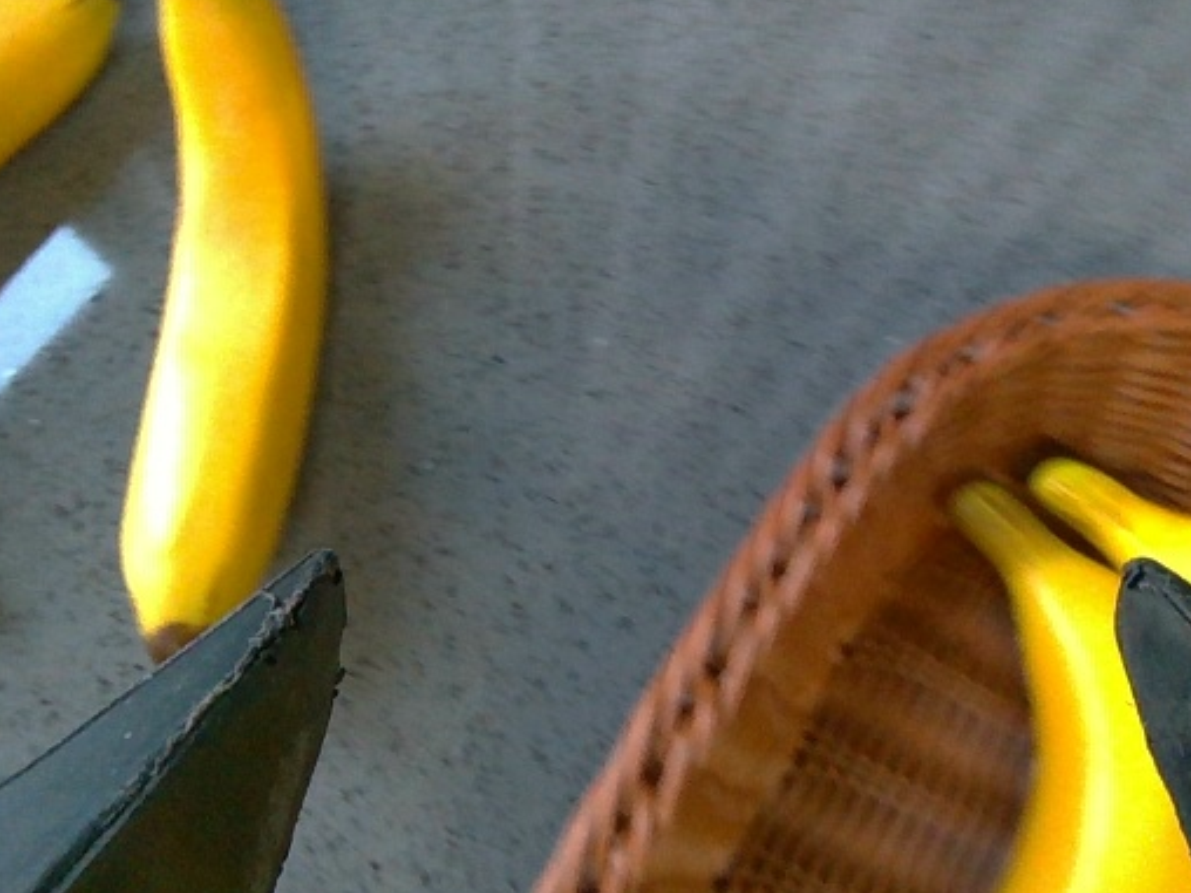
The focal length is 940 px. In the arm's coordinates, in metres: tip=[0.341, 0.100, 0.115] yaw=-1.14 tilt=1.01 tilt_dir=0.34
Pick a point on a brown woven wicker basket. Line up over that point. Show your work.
Brown woven wicker basket: at (819, 762)
Going straight down, the gripper lands at: (583, 745)
Gap right in the picture ≈ 0.060 m
Gap up in the picture ≈ -0.004 m
Picture right, in the arm's axes = (cos(yaw), sin(yaw)) = (cos(-1.14), sin(-1.14)) = (0.418, -0.909)
Picture up, in the arm's axes = (-sin(yaw), cos(yaw)) = (0.909, 0.418)
Move = gap right × picture right + gap up × picture up = 0.060 × (0.418, -0.909) + (-0.004) × (0.909, 0.418) = (0.021, -0.056) m
Target = tip + move = (0.341, 0.100) + (0.021, -0.056) = (0.362, 0.044) m
Distance to move = √(0.021² + (-0.056)²) = 0.060 m
Already lined up (within 0.02 m)? 0.060 ≥ 0.02, so no
